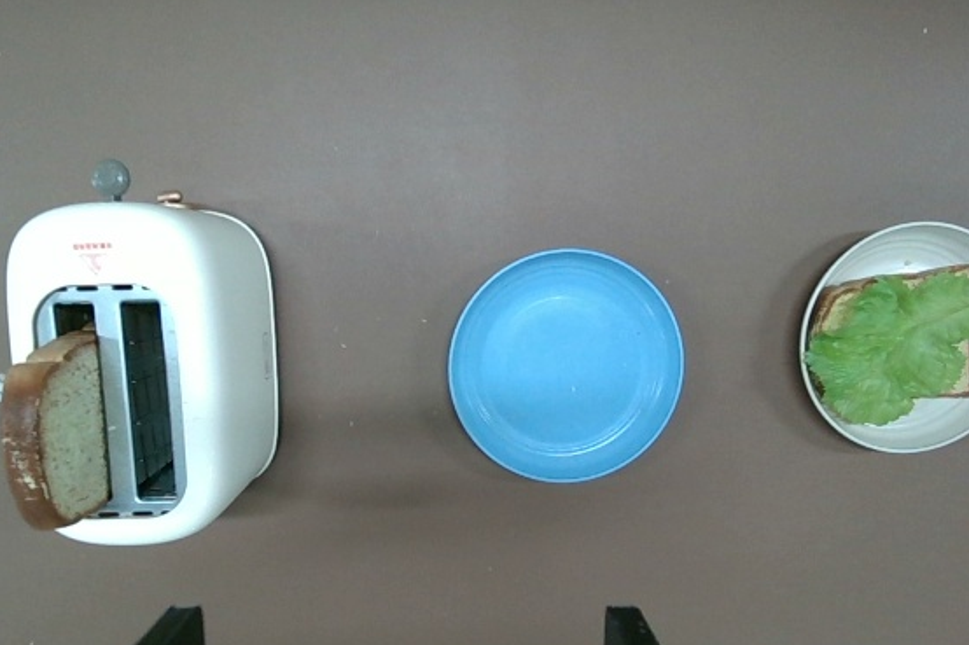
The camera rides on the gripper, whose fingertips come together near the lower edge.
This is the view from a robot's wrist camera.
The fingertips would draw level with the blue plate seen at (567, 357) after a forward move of 42.6 cm.
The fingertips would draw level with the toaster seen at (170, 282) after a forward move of 26.1 cm.
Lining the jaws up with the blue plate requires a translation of 11.1 cm to the right and 3.1 cm up.
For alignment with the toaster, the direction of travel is left.
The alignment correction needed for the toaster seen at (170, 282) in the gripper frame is 16.3 cm to the left and 9.0 cm up.
